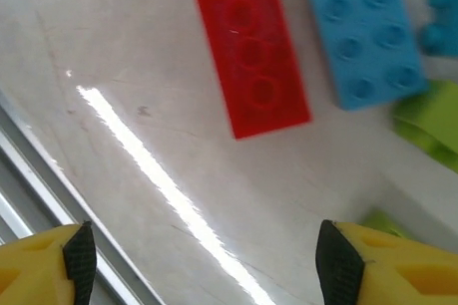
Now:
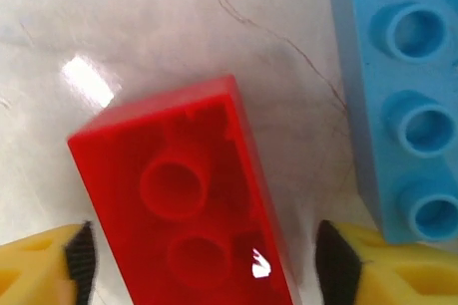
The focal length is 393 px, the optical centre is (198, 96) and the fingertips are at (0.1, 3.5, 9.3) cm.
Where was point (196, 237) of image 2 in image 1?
[249, 39]
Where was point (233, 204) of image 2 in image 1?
[267, 21]
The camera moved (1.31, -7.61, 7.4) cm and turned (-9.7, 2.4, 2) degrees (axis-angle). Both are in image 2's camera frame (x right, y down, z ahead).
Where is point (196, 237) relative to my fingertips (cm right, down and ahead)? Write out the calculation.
In image 1: (249, 39)
Lens distortion: small
Without the rotation = (249, 39) rotated by (9.7, -2.4, -2) degrees = (231, -32)
Parallax in y = -32 - 237 = -269 px
Pixels from centre = -32 - 96 = -128 px
Depth = (focal length · move down - pixels from centre · move ahead) / parallax = (393 · (-7.61) - (-128) · 7.4) / (-269) = (-2990.73 - (-947.2)) / (-269) = -2043.53 / (-269) = 7.6 cm
Right of the camera = (x - centre x) · depth / focal length = (196 - 198) · 7.6 / 393 = 0.0 cm
Down from the camera = (y - centre y) · depth / focal length = (237 - 96) · 7.6 / 393 = 2.7 cm
From the fingertips = (right, down, depth) - fingertips = (0.0, 2.7, 7.6) - (0.1, 3.5, 9.3) = (-0.1, -0.8, -1.7) cm
Would closing now pinch that exact spot? maybe
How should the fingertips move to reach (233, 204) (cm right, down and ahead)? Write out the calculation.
In image 1: (267, 21)
Lens distortion: small
Without the rotation = (267, 21) rotated by (9.7, -2.4, -2) degrees = (249, -52)
Parallax in y = -52 - 204 = -256 px
Pixels from centre = -52 - 96 = -148 px
Depth = (focal length · move down - pixels from centre · move ahead) / parallax = (393 · (-7.61) - (-148) · 7.4) / (-256) = (-2990.73 - (-1095.2)) / (-256) = -1895.53 / (-256) = 7.4 cm
Right of the camera = (x - centre x) · depth / focal length = (233 - 198) · 7.4 / 393 = 0.7 cm
Down from the camera = (y - centre y) · depth / focal length = (204 - 96) · 7.4 / 393 = 2.0 cm
From the fingertips = (right, down, depth) - fingertips = (0.7, 2.0, 7.4) - (0.1, 3.5, 9.3) = (0.6, -1.5, -1.9) cm
Would closing now pinch that exact spot? no
